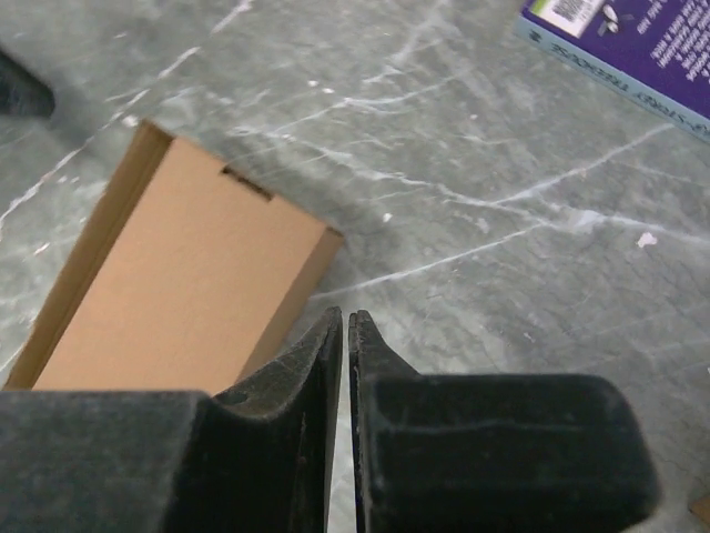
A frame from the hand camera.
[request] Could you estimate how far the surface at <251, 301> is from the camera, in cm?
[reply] It's about 20.9 centimetres away.
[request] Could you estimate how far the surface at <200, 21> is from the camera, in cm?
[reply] It's about 27.4 centimetres away.
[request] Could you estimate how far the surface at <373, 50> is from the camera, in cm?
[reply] It's about 25.7 centimetres away.
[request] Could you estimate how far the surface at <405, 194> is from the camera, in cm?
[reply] It's about 25.2 centimetres away.
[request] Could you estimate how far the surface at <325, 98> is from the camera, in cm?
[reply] It's about 26.1 centimetres away.
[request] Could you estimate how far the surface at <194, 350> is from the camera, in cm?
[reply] It's about 21.2 centimetres away.
